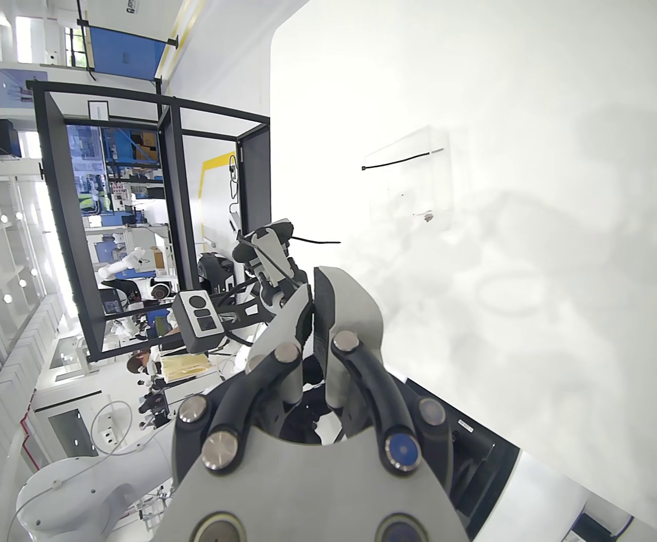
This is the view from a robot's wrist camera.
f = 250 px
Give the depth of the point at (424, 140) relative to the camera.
approximately 307 mm
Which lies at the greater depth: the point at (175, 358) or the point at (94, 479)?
the point at (175, 358)
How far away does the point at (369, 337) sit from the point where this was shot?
approximately 91 mm
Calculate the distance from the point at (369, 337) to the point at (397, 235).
approximately 297 mm
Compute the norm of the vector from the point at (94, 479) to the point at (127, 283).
approximately 2254 mm
